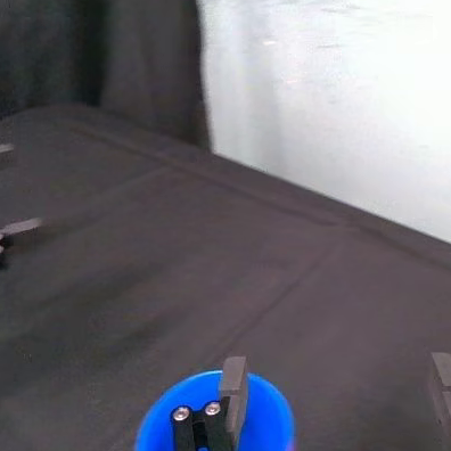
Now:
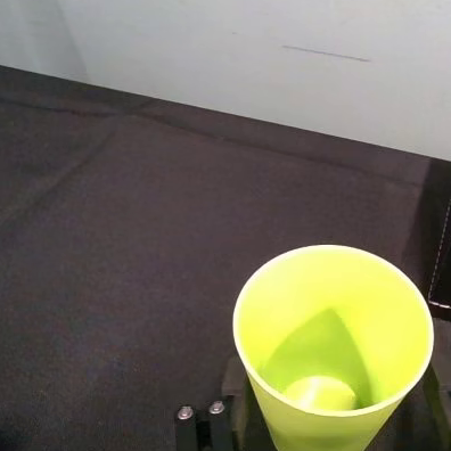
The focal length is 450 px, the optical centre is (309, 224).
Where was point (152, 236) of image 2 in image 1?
[376, 342]
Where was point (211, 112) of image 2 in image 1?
[418, 233]
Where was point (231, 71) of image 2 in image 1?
[414, 177]
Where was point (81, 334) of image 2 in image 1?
[329, 416]
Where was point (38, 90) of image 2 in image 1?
[279, 193]
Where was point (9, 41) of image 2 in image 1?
[231, 128]
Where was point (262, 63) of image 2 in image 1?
[444, 174]
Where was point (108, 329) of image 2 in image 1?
[349, 417]
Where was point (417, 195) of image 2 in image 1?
out of view
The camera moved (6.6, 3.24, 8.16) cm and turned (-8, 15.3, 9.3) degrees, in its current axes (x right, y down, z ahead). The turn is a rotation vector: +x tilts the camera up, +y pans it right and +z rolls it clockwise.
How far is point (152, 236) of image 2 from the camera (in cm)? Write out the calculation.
In image 1: (376, 342)
Lens distortion: small
Corrected for the turn = (376, 342) rotated by (8, -15.3, -9.3) degrees = (268, 274)
Parallax in x = 268 - 152 = 116 px
Pixels from centre = 268 - 309 = -41 px
Depth = (focal length * move right - pixels from centre * move ahead) / parallax = (450 * 6.6 - (-41) * 8.16) / 116 = (2970 - (-334.56)) / 116 = 3304.56 / 116 = 28.5 cm
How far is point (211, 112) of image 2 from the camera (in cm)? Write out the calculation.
In image 1: (418, 233)
Lens distortion: small
Corrected for the turn = (418, 233) rotated by (8, -15.3, -9.3) degrees = (291, 163)
Parallax in x = 291 - 211 = 80 px
Pixels from centre = 291 - 309 = -18 px
Depth = (focal length * move right - pixels from centre * move ahead) / parallax = (450 * 6.6 - (-18) * 8.16) / 80 = (2970 - (-146.88)) / 80 = 3116.88 / 80 = 39.0 cm
